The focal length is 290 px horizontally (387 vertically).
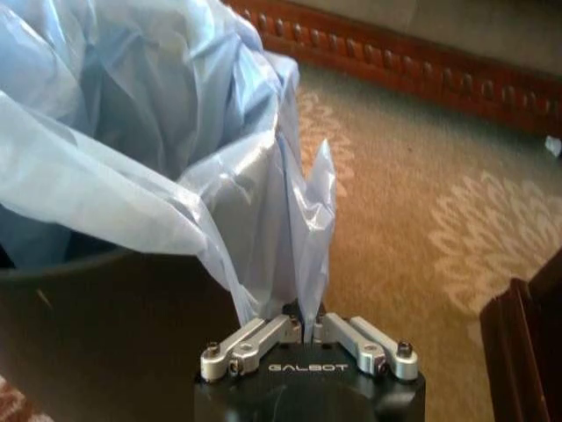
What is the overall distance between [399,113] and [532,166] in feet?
1.02

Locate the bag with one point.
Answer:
(132,149)

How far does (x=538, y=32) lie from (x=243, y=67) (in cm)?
59.2

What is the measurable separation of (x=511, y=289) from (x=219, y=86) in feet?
1.37

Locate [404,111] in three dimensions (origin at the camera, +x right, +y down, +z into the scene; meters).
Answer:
(0.309, -0.204, 0.732)

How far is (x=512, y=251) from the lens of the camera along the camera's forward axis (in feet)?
1.67

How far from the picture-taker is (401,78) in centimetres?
59.9

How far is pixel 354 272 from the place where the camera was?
45.0 cm

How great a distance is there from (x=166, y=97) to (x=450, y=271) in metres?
0.46

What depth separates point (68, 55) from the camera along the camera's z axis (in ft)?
0.67

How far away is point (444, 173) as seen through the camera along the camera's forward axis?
61.2cm

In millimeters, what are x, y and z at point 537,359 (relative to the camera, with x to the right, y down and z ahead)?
(284, 119, 318)

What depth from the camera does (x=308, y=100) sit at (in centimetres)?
71.0

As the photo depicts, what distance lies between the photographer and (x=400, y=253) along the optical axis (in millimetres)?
480

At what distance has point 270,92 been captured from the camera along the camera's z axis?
0.657 feet

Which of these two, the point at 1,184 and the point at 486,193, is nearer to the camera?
the point at 1,184

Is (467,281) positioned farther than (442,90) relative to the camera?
No
